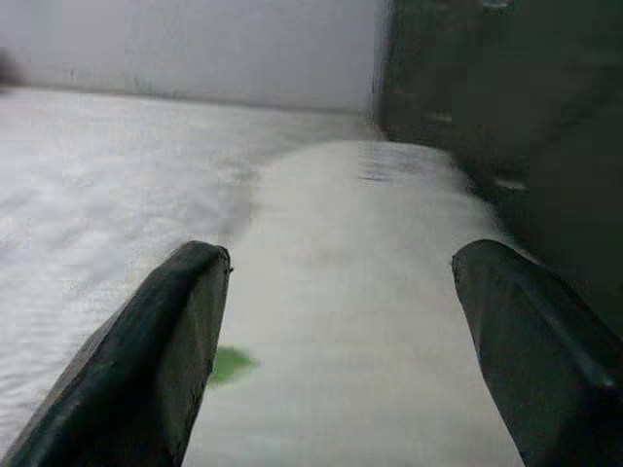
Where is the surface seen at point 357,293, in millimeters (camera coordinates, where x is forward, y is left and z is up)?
(249, -29, -40)

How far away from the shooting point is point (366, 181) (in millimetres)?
363

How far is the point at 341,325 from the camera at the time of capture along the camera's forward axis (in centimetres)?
23.4

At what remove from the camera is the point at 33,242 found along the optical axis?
496 mm

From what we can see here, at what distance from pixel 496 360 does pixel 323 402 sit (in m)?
0.143

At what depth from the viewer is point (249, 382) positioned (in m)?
0.224

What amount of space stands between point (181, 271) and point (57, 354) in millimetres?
369

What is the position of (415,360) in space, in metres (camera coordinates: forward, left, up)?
(0.210, -0.055, -0.069)

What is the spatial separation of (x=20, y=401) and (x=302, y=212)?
278 mm

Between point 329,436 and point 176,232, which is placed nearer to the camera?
point 329,436

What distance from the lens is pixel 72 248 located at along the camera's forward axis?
0.491 metres

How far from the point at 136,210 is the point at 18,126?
447 millimetres

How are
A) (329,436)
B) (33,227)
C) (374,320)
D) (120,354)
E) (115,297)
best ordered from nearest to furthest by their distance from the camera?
1. (120,354)
2. (329,436)
3. (374,320)
4. (115,297)
5. (33,227)

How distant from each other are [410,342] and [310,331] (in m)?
0.059

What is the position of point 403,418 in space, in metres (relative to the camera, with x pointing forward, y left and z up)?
(0.193, -0.045, -0.092)

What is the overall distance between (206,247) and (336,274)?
181mm

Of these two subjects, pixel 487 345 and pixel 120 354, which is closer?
pixel 120 354

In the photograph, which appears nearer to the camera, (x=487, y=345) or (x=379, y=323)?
(x=487, y=345)

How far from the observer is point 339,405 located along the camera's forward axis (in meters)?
0.204

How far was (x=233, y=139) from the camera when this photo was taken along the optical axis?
81.7 cm

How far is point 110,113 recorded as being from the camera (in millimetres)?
878

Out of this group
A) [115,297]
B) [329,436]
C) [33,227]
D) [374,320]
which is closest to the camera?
[329,436]

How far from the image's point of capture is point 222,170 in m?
0.713
